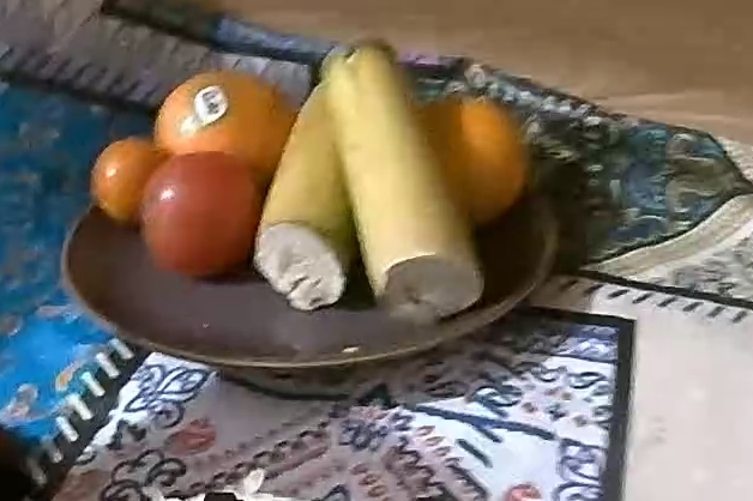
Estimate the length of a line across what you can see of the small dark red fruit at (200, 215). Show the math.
Actual size ≈ 4.7 cm
Endpoints: (200, 152), (200, 277)
Size in pixels = 277 - 152 = 125 px
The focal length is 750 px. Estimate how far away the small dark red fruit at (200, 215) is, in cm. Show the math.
Depth = focal length × actual size / size in pixels = 750 × 4.7 / 125 = 28.2 cm
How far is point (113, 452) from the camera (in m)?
0.238
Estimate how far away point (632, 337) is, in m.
0.248
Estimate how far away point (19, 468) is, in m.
0.232
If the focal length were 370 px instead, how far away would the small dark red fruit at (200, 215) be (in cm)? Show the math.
Depth = focal length × actual size / size in pixels = 370 × 4.7 / 125 = 13.9 cm
